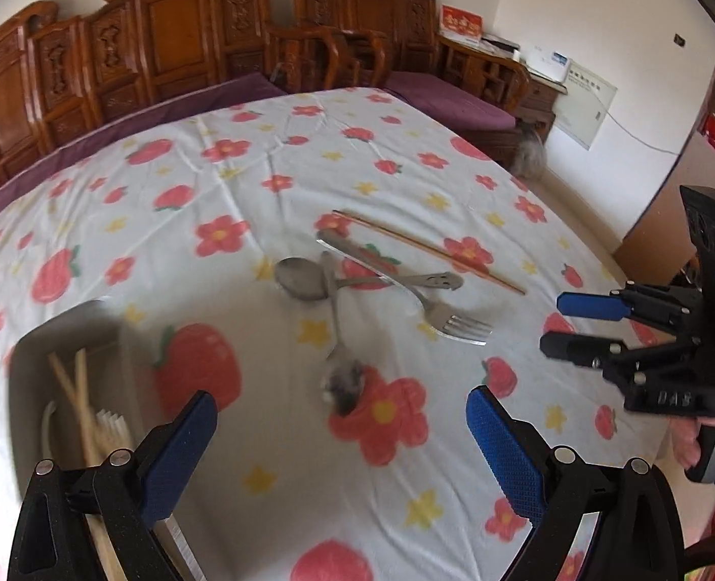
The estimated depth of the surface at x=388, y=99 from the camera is 22 inches.
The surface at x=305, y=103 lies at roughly 20 inches from the camera.
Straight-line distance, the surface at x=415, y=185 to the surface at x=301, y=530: 14 inches.
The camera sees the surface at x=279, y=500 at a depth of 6 inches.
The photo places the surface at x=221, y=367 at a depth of 8 inches.
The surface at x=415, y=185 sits 14 inches from the camera.
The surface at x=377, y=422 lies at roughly 8 inches from the camera.
